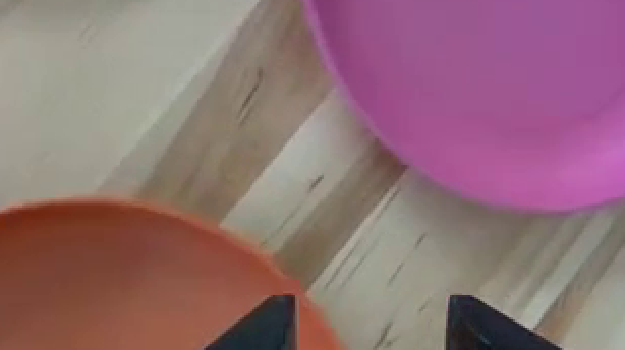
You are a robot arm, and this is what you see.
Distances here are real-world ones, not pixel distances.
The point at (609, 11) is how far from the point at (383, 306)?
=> 0.159m
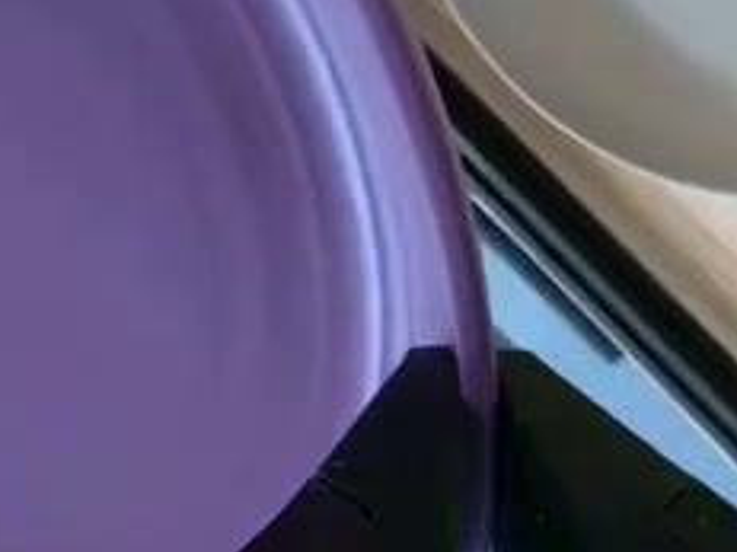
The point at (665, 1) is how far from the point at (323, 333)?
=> 0.237m
